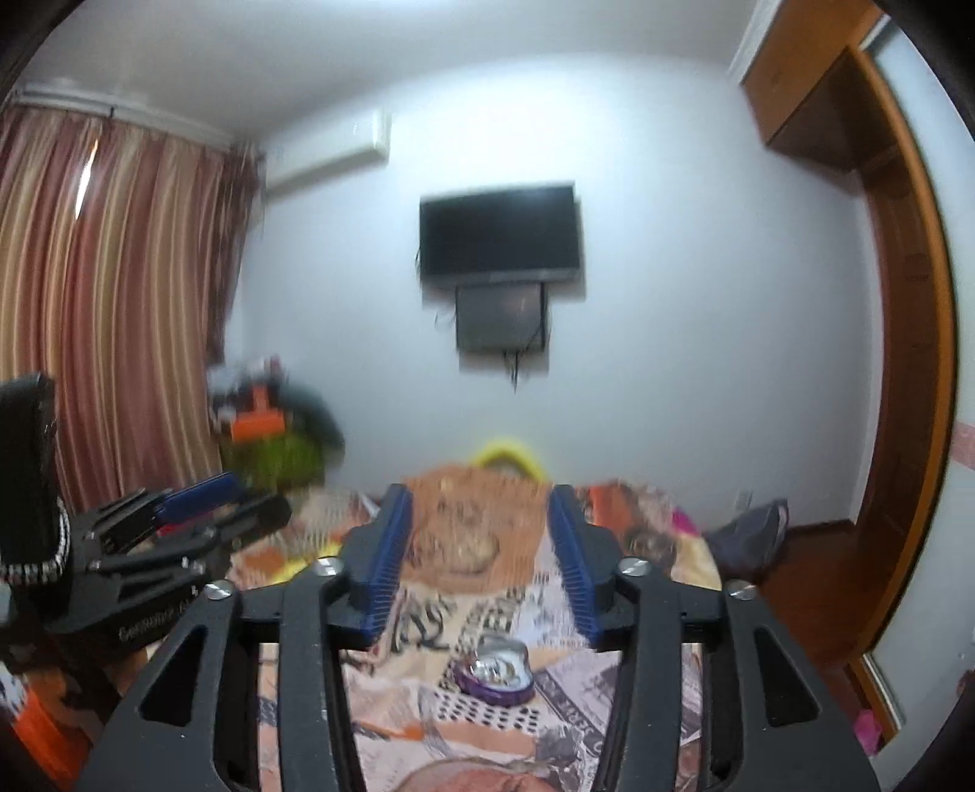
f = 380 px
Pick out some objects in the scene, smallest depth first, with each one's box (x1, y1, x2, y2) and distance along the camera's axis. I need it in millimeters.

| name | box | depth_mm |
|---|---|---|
| purple round container | [453, 634, 534, 707] | 379 |
| pink plastic object | [672, 509, 700, 536] | 833 |
| gray bag | [704, 499, 789, 583] | 1162 |
| wall-mounted black television | [419, 184, 581, 288] | 1503 |
| white air conditioner | [265, 110, 391, 193] | 1609 |

